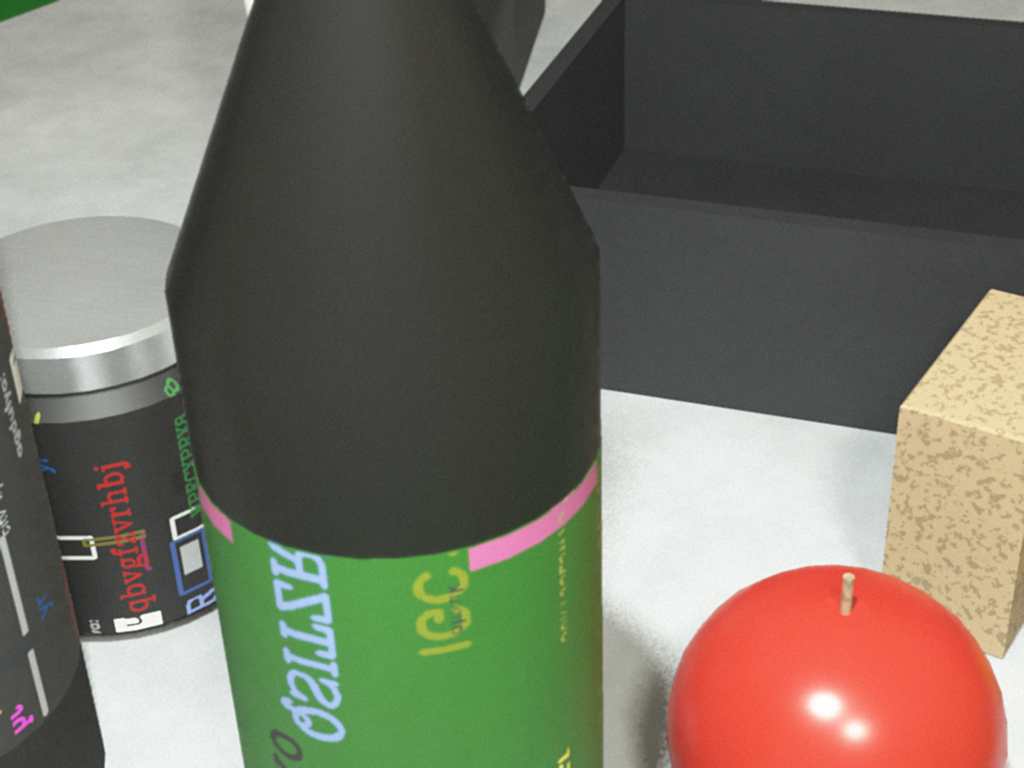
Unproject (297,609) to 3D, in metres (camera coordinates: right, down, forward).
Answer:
(-0.037, 0.039, 0.291)

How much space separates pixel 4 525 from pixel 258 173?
0.15 metres

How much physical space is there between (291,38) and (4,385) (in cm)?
15.2

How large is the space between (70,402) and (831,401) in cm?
25.7

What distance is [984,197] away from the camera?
70.7cm

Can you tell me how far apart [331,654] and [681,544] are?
0.24 m

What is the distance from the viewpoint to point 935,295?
1.755ft

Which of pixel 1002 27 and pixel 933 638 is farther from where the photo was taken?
pixel 1002 27

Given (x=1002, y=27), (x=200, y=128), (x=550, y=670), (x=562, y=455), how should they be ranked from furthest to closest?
(x=200, y=128)
(x=1002, y=27)
(x=550, y=670)
(x=562, y=455)

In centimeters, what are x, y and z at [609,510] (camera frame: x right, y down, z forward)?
(3.1, 4.1, 53.7)

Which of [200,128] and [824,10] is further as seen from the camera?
[200,128]

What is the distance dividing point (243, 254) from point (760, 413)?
0.34 meters

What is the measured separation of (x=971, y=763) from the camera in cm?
36.8

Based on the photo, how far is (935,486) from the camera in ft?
1.49

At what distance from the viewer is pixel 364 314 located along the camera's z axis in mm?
259

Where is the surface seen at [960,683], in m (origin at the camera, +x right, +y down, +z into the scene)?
(0.100, 0.067, 0.373)

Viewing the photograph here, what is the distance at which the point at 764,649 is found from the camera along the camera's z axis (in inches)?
14.83

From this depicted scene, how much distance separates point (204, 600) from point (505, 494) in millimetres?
236

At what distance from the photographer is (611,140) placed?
0.74 m

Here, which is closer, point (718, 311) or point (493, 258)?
point (493, 258)

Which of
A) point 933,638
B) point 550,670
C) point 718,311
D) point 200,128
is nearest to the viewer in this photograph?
point 550,670

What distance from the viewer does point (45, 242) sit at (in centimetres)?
49.1

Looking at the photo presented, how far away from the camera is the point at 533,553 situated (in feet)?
0.95
